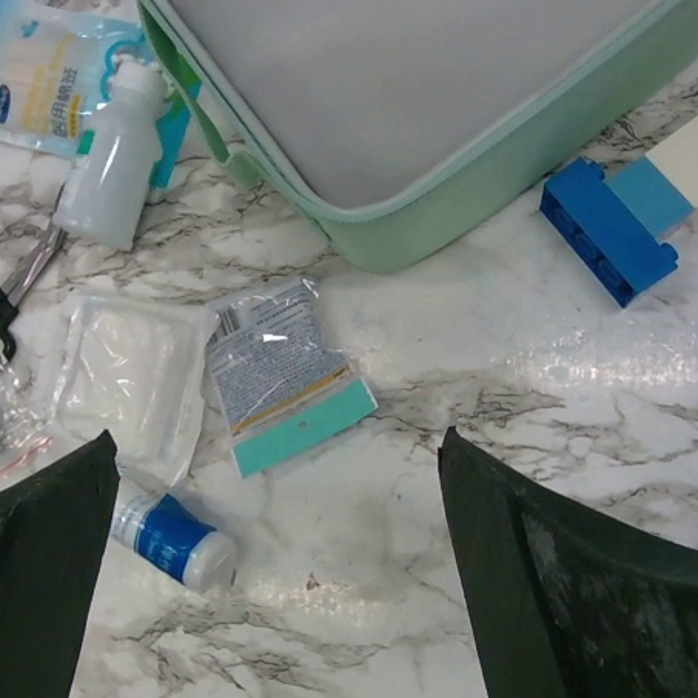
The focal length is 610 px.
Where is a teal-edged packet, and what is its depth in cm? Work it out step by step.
Location: (282, 378)
Edge pixels: (237, 297), (312, 446)
Apparent span = √((312 - 237)² + (446 - 297)²) = 167 px
Real span ≈ 8.9 cm
Distance = focal length × real span / apparent span = 610 × 8.9 / 167 = 32.5 cm
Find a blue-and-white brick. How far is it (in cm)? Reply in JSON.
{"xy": [644, 208], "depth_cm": 25.4}
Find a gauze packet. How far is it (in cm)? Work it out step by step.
Location: (128, 378)
Edge pixels: (120, 456), (141, 300)
Apparent span = √((141 - 120)² + (456 - 300)²) = 157 px
Real span ≈ 8.8 cm
Distance = focal length × real span / apparent span = 610 × 8.8 / 157 = 34.2 cm
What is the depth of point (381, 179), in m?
0.317
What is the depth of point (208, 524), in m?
0.335
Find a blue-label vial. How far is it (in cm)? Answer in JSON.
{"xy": [171, 540], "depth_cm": 30.8}
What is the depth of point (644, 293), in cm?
25.9
